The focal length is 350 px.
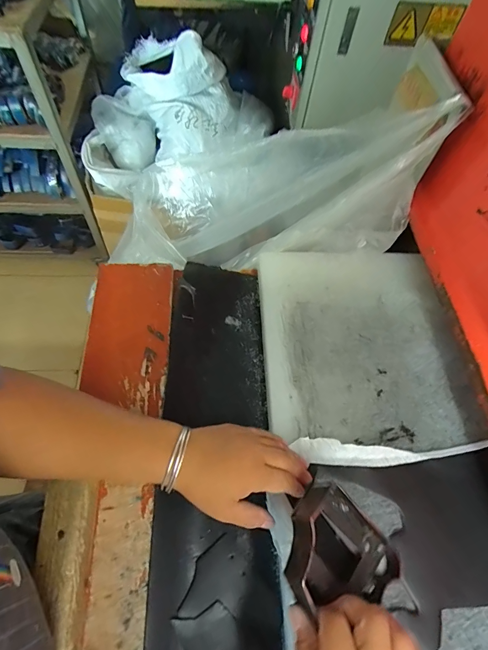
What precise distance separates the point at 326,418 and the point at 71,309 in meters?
1.69

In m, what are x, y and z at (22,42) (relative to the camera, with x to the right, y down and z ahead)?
(-0.492, -0.628, 0.769)

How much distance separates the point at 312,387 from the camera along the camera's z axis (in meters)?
0.45

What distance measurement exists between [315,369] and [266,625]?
279 millimetres

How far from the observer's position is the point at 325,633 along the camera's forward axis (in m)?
0.26

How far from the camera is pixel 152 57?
46.35 inches

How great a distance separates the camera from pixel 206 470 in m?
0.34

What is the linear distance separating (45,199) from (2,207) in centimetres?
15.9

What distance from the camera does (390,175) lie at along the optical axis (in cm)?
47.0

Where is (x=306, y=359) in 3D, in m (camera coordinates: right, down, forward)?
(0.084, 0.047, 0.464)

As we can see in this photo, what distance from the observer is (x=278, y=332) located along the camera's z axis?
0.48m

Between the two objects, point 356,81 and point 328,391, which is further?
point 356,81

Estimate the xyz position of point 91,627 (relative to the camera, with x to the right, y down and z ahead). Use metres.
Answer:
(-0.146, 0.291, 0.332)

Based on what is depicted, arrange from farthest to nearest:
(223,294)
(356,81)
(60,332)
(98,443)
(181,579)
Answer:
1. (60,332)
2. (356,81)
3. (223,294)
4. (181,579)
5. (98,443)

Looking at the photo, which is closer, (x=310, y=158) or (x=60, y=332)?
(x=310, y=158)

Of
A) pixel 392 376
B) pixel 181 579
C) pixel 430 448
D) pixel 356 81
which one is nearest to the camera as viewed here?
pixel 181 579

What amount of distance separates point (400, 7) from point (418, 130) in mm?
485

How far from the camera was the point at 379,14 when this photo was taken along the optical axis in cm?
74.5

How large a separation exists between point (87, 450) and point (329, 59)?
945 mm

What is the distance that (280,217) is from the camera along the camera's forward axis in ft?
2.02

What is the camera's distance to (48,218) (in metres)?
1.36

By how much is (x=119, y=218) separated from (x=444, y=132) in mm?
1053

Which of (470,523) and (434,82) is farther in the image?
(434,82)
